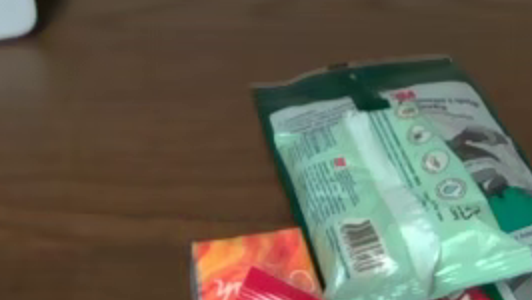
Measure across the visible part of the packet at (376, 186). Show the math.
Actual size ≈ 7.8 cm
Opposite edges: (297, 215), (457, 157)
Size in the image = √((457 − 297)² + (215 − 157)²) = 170 px
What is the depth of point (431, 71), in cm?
42.6
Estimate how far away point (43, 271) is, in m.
0.31
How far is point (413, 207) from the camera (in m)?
0.28
